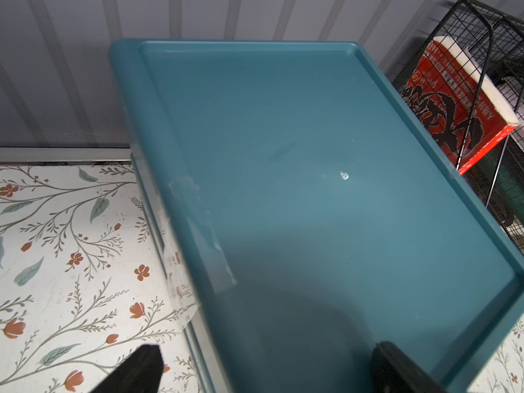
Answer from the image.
fingers to the red book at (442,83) forward along the gripper's axis (cm): 27.8
the red book left/right from fingers (cm; positive means right): +22.5
